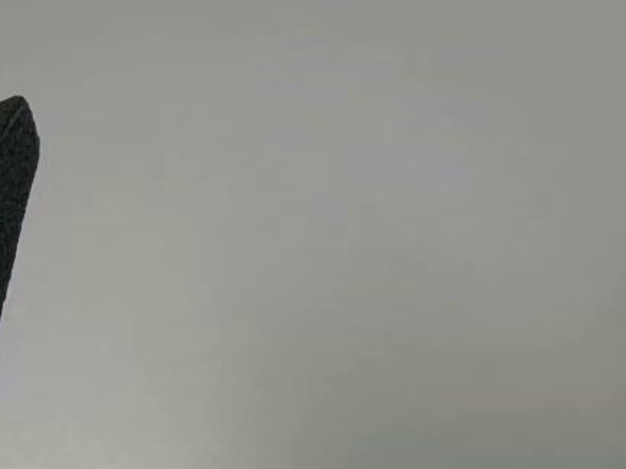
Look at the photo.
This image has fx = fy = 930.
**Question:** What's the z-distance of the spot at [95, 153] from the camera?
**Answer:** The camera is 309 mm from the spot at [95, 153].

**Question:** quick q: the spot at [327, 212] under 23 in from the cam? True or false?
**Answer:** True.

